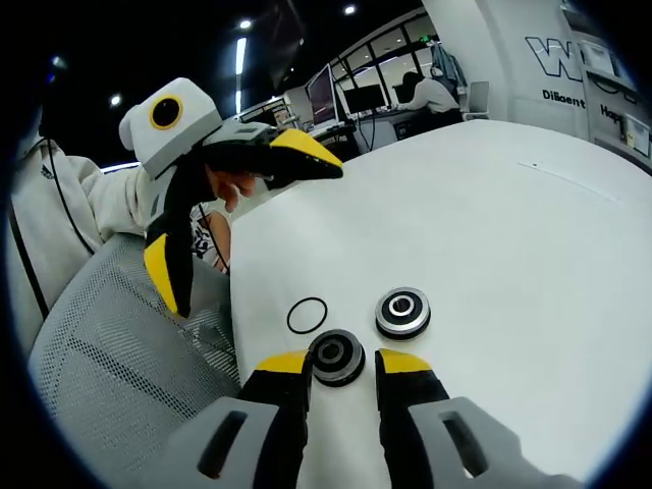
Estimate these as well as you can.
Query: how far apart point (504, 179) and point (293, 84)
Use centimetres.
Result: My estimate is 535.9cm.
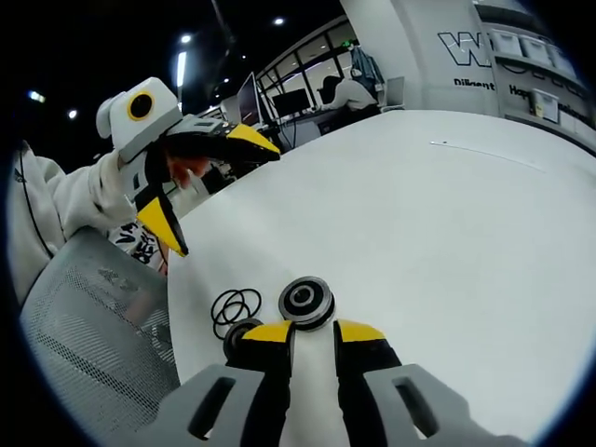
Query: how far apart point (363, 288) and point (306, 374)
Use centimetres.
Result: My estimate is 8.1cm.
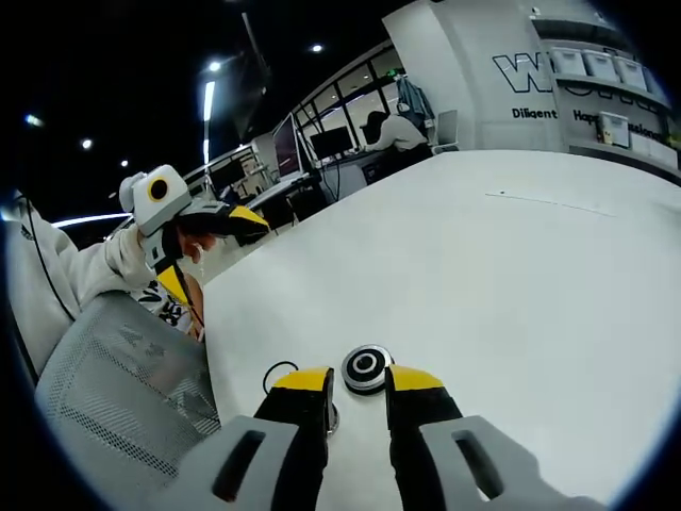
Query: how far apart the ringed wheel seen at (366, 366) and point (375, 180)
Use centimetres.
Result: My estimate is 220.7cm.
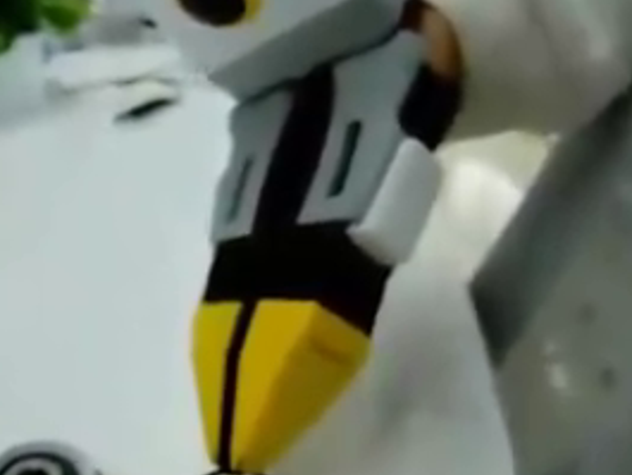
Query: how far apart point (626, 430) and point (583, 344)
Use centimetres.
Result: My estimate is 5.2cm.
